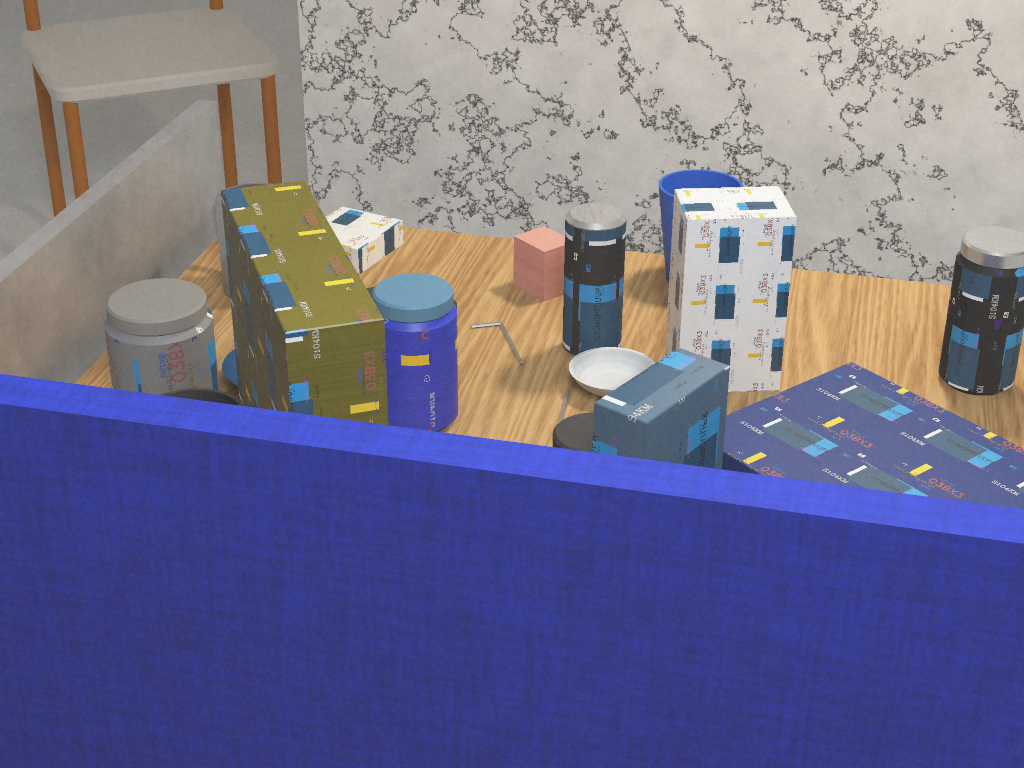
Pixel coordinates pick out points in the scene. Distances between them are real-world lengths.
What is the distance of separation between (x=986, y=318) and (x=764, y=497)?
35.08 inches

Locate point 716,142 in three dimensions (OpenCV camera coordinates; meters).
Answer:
(0.229, -0.270, 1.817)

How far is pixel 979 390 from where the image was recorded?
1395 millimetres

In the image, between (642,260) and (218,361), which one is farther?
(642,260)

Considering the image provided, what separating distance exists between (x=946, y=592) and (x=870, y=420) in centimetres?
71.4

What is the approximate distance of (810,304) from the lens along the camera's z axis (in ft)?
5.10

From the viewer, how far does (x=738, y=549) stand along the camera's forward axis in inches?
21.19

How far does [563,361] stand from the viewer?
4.770 feet

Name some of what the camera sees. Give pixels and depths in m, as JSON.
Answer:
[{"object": "jar", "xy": [985, 312], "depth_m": 1.360}, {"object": "box", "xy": [732, 280], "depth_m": 1.353}]

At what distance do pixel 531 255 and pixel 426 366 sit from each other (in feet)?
0.93

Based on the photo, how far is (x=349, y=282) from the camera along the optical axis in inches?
36.42

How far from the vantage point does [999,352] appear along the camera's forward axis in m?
1.38

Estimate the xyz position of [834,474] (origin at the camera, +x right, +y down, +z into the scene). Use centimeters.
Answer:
(23.1, 6.5, 116.2)

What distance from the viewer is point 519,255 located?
156.5cm

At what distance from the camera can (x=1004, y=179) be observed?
5.771 ft

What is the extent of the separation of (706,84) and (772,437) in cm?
69.0

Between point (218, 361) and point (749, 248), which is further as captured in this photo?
point (218, 361)

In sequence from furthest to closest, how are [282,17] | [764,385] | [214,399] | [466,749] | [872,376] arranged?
[282,17]
[764,385]
[872,376]
[214,399]
[466,749]
